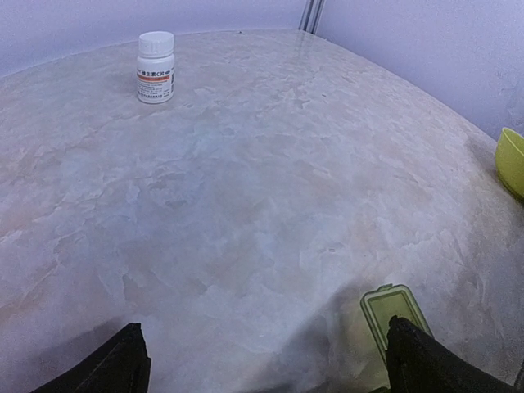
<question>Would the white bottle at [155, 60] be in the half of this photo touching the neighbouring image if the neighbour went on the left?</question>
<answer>yes</answer>
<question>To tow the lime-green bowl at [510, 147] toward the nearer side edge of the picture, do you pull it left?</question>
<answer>no</answer>
